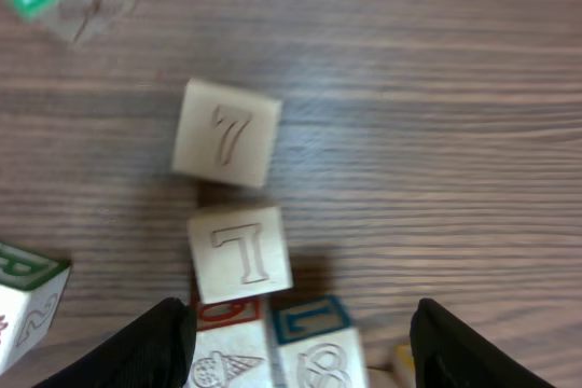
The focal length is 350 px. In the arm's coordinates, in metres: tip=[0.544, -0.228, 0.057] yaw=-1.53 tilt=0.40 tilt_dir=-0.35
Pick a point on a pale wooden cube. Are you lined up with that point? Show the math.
Pale wooden cube: pixel (229, 116)
Where the gripper would land: (276, 285)
Gap right in the image ≈ -0.016 m
Gap up in the image ≈ 0.057 m
Image right, in the arm's axes = (cos(yaw), sin(yaw)) = (cos(-1.53), sin(-1.53)) = (0.041, -0.999)
Image up, in the arm's axes = (-sin(yaw), cos(yaw)) = (0.999, 0.041)
Move = gap right · image right + gap up · image up = -0.016 · (0.041, -0.999) + 0.057 · (0.999, 0.041) = (0.056, 0.018) m
Goal = tip + move = (0.544, -0.228) + (0.056, 0.018) = (0.600, -0.210) m
Length of the move = √(0.056² + 0.018²) = 0.059 m
Lined up (within 0.02 m)? 0.059 ≥ 0.02, so no
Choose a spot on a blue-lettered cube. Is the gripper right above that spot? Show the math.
Blue-lettered cube: pixel (319, 344)
Where the gripper would land: (276, 285)
Gap right in the image ≈ 0.016 m
Gap up in the image ≈ -0.023 m
Image right, in the arm's axes = (cos(yaw), sin(yaw)) = (cos(-1.53), sin(-1.53)) = (0.041, -0.999)
Image up, in the arm's axes = (-sin(yaw), cos(yaw)) = (0.999, 0.041)
Move = gap right · image right + gap up · image up = 0.016 · (0.041, -0.999) + (-0.023) · (0.999, 0.041) = (-0.022, -0.017) m
Goal = tip + move = (0.544, -0.228) + (-0.022, -0.017) = (0.522, -0.245) m
Length of the move = √((-0.022)² + (-0.017)²) = 0.028 m
Lined up (within 0.02 m)? 0.028 ≥ 0.02, so no
